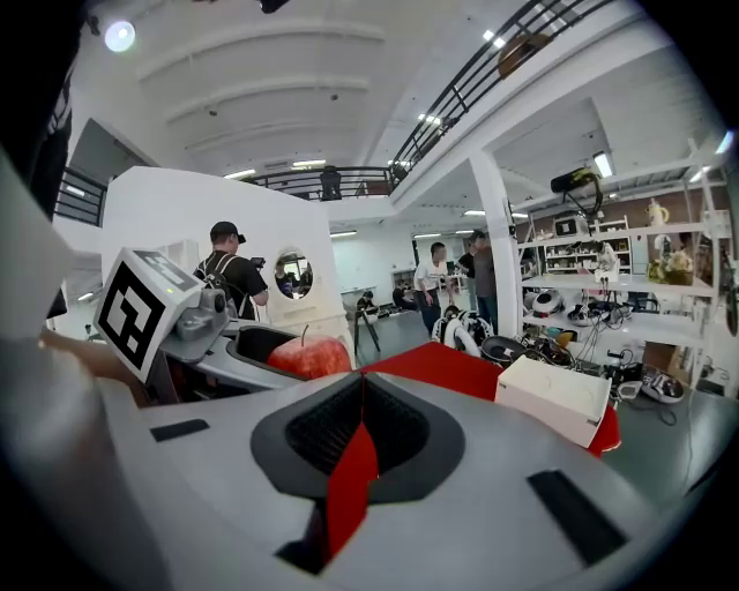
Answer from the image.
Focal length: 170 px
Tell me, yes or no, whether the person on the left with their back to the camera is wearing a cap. Yes, that person is wearing a dark cap.
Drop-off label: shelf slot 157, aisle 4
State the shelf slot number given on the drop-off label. Shelf slot 157
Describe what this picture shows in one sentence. A wide fisheye view from a grey gripper shows a red apple, a white box on a red surface, and a bright workshop with several people, cluttered shelves and an upper balcony.
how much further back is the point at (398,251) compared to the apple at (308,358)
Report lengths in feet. about 16.2 ft
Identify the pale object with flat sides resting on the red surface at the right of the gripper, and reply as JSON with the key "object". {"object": "white box"}
